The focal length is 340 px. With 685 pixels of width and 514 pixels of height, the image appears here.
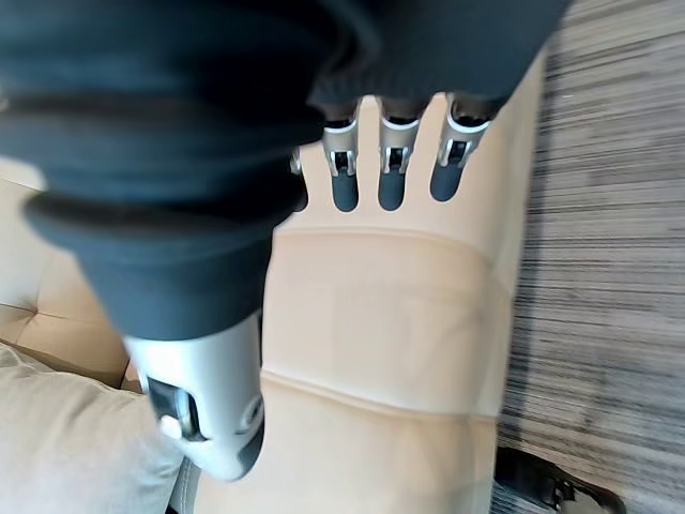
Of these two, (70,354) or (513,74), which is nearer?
(513,74)

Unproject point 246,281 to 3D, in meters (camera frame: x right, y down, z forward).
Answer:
(-0.013, 0.001, 0.055)

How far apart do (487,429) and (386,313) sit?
0.201 meters

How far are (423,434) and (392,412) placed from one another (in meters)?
0.033

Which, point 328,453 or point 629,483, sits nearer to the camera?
point 328,453

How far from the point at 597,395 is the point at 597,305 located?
141 millimetres

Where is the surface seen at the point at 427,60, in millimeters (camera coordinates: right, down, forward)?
(19, -41, 65)

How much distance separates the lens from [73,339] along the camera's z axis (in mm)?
590

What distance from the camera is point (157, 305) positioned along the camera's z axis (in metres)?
0.051

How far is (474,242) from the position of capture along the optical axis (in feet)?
1.228

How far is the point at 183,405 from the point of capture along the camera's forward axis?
2.66 inches

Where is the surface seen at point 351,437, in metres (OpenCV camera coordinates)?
(0.023, 0.154, 0.316)

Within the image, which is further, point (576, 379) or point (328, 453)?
point (576, 379)

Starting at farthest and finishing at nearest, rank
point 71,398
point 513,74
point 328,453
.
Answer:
point 71,398 > point 328,453 > point 513,74

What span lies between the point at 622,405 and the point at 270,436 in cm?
51.7

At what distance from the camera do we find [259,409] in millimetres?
87

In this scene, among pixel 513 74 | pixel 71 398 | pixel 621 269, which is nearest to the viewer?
pixel 513 74

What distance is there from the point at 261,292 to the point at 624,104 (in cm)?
83.5

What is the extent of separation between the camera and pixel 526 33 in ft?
0.205

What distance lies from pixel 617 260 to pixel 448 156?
585 millimetres

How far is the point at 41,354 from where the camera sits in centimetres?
56.6

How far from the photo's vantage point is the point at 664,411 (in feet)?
1.544

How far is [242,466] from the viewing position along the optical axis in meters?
0.092
